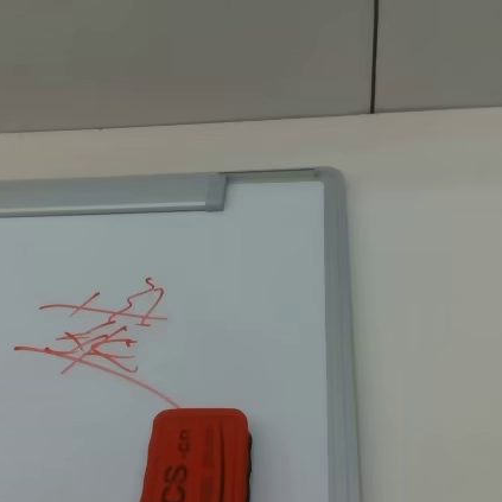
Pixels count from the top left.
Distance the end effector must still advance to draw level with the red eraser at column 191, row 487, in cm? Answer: 21.5 cm more.
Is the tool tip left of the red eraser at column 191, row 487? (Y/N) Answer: N
